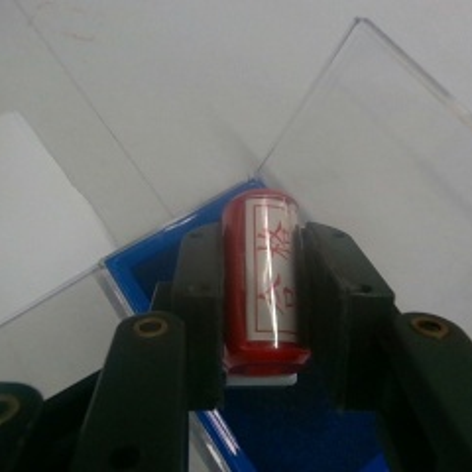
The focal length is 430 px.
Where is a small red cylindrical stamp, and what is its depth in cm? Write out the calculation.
Pixel: (264, 351)
Endpoints: (263, 189), (266, 374)
Size in pixels = sqrt((266 - 263)^2 + (374 - 189)^2) = 185 px
True size ≈ 4.0 cm
Depth = focal length * true size / size in pixels = 430 * 4.0 / 185 = 9.3 cm
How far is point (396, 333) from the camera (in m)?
0.069
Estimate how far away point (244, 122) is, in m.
0.243
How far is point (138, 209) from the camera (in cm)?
21.4
